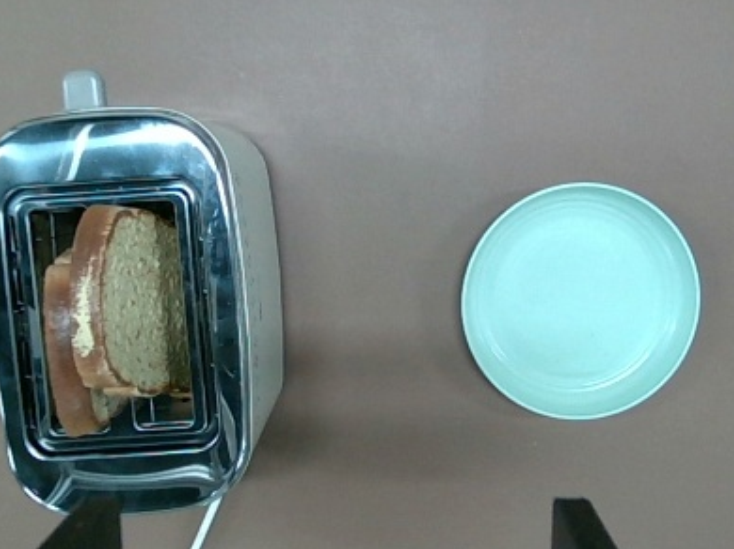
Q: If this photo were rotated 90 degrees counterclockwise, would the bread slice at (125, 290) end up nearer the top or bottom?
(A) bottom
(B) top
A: A
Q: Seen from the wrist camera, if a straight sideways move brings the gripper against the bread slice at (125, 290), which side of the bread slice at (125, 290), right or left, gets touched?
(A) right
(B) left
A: A
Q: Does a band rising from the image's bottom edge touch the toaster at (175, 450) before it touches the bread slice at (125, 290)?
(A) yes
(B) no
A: A
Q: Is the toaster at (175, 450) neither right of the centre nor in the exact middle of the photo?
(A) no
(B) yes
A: B
